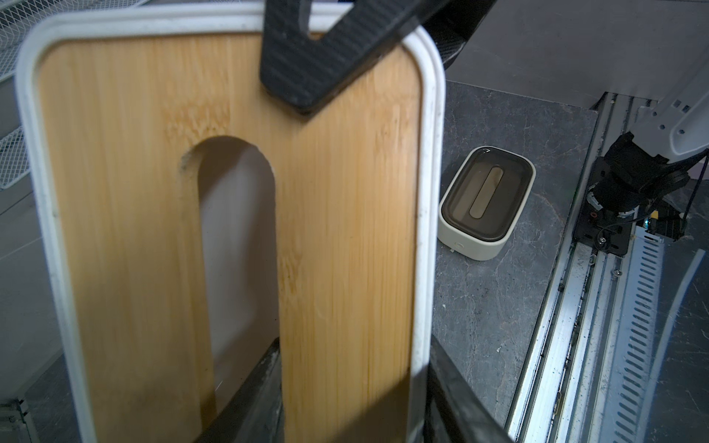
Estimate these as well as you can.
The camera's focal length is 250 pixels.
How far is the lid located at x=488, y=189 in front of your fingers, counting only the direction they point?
The lid located at x=488, y=189 is 0.347 metres ahead.

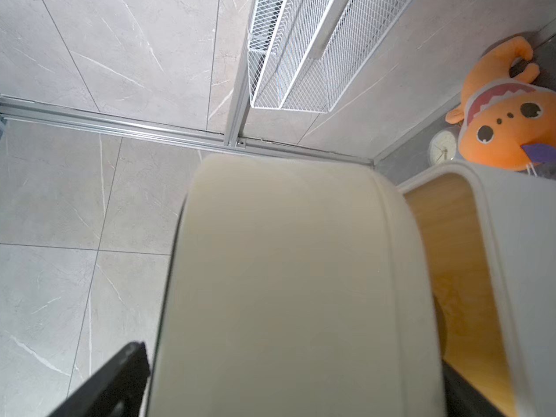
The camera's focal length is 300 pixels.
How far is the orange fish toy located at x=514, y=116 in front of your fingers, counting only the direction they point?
The orange fish toy located at x=514, y=116 is 0.319 metres ahead.

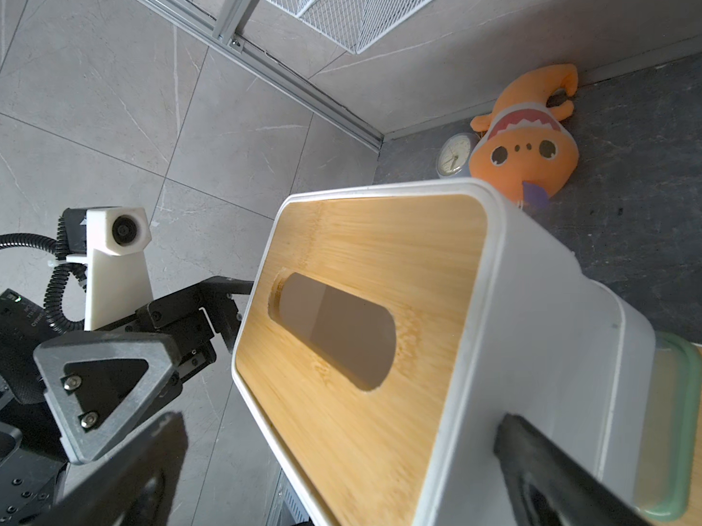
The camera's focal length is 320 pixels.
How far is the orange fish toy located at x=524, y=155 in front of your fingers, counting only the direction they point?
The orange fish toy located at x=524, y=155 is 0.337 metres ahead.

